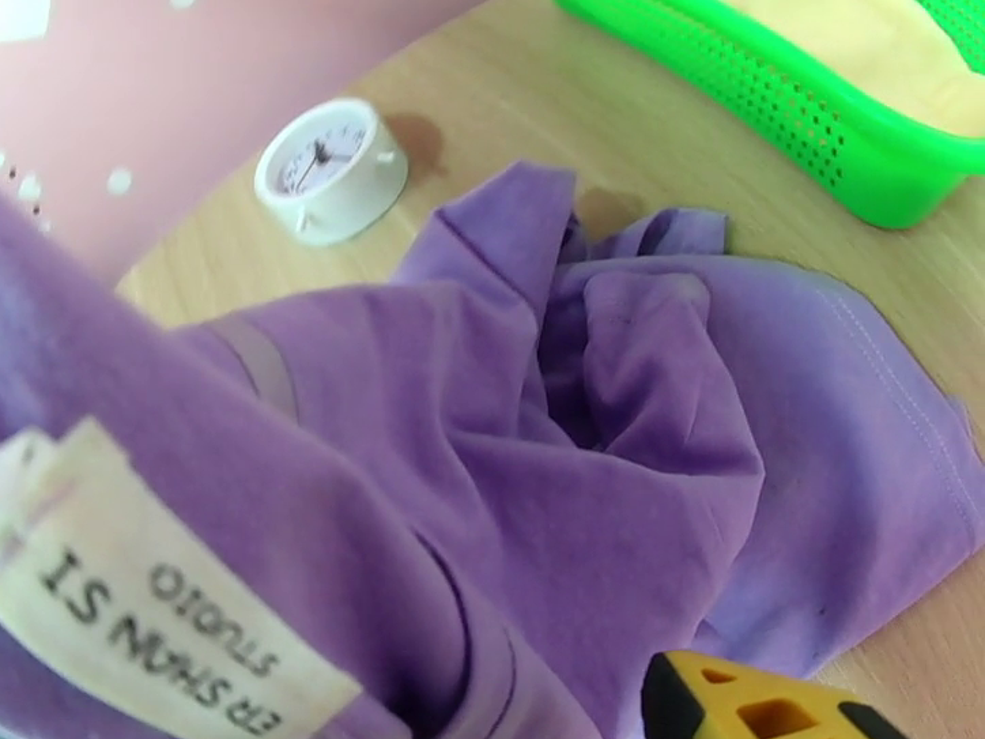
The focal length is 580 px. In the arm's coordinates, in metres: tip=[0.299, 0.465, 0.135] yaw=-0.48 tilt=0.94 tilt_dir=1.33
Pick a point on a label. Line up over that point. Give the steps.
Label: at (94, 577)
Where the gripper would land: (569, 662)
Gap right in the image ≈ -0.013 m
Gap up in the image ≈ 0.010 m
Image right, in the arm's axes = (cos(yaw), sin(yaw)) = (cos(-0.48), sin(-0.48)) = (0.887, -0.462)
Image up, in the arm's axes = (-sin(yaw), cos(yaw)) = (0.462, 0.887)
Move = gap right × image right + gap up × image up = -0.013 × (0.887, -0.462) + 0.010 × (0.462, 0.887) = (-0.007, 0.015) m
Goal = tip + move = (0.299, 0.465) + (-0.007, 0.015) = (0.292, 0.480) m
Distance to move = √((-0.007)² + 0.015²) = 0.017 m
Lined up already (within 0.02 m)? 0.017 < 0.02, so yes
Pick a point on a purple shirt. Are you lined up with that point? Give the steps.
Purple shirt: at (797, 479)
Where the gripper would land: (569, 662)
Gap right in the image ≈ 0.096 m
Gap up in the image ≈ 0.059 m
Image right, in the arm's axes = (cos(yaw), sin(yaw)) = (cos(-0.48), sin(-0.48)) = (0.887, -0.462)
Image up, in the arm's axes = (-sin(yaw), cos(yaw)) = (0.462, 0.887)
Move = gap right × image right + gap up × image up = 0.096 × (0.887, -0.462) + 0.059 × (0.462, 0.887) = (0.112, 0.008) m
Goal = tip + move = (0.299, 0.465) + (0.112, 0.008) = (0.411, 0.473) m
Distance to move = √(0.112² + 0.008²) = 0.112 m
Lined up (within 0.02 m)? 0.112 ≥ 0.02, so no
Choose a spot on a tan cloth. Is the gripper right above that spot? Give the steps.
Tan cloth: at (855, 22)
Where the gripper would land: (569, 662)
Gap right in the image ≈ 0.199 m
Gap up in the image ≈ 0.261 m
Image right, in the arm's axes = (cos(yaw), sin(yaw)) = (cos(-0.48), sin(-0.48)) = (0.887, -0.462)
Image up, in the arm's axes = (-sin(yaw), cos(yaw)) = (0.462, 0.887)
Move = gap right × image right + gap up × image up = 0.199 × (0.887, -0.462) + 0.261 × (0.462, 0.887) = (0.297, 0.140) m
Goal = tip + move = (0.299, 0.465) + (0.297, 0.140) = (0.596, 0.605) m
Distance to move = √(0.297² + 0.140²) = 0.328 m
Lined up (within 0.02 m)? 0.328 ≥ 0.02, so no
